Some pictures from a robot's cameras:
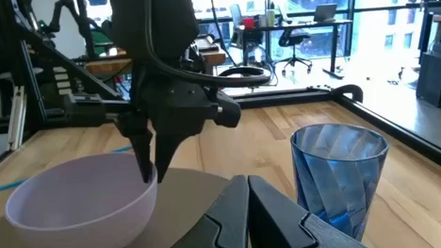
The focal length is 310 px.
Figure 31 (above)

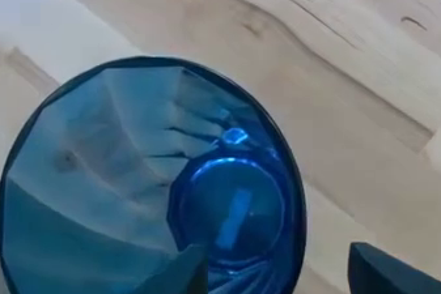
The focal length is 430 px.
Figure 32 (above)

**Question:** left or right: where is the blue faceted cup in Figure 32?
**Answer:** Left

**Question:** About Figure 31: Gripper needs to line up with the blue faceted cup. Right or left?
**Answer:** Right

